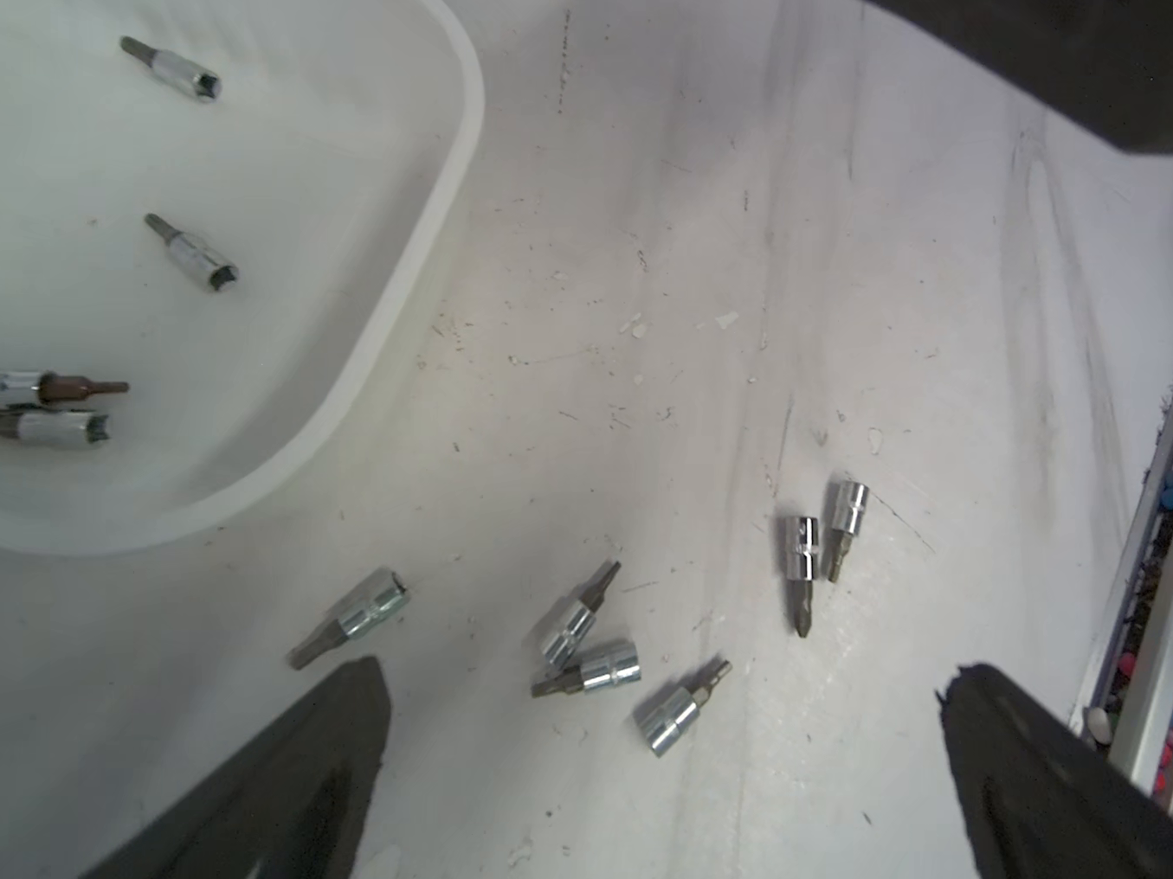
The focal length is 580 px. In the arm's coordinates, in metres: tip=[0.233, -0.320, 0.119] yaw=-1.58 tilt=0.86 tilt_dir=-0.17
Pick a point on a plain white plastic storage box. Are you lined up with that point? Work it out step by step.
Plain white plastic storage box: at (26, 141)
Spot straight below the gripper: (617, 657)
Gap right in the image ≈ -0.206 m
Gap up in the image ≈ 0.151 m
Image right, in the arm's axes = (cos(yaw), sin(yaw)) = (cos(-1.58), sin(-1.58)) = (-0.009, -1.000)
Image up, in the arm's axes = (-sin(yaw), cos(yaw)) = (1.000, -0.009)
Move = gap right × image right + gap up × image up = -0.206 × (-0.009, -1.000) + 0.151 × (1.000, -0.009) = (0.153, 0.205) m
New position = tip + move = (0.233, -0.320) + (0.153, 0.205) = (0.386, -0.115) m
Distance to move = √(0.153² + 0.205²) = 0.256 m
Lined up (within 0.02 m)? 0.256 ≥ 0.02, so no
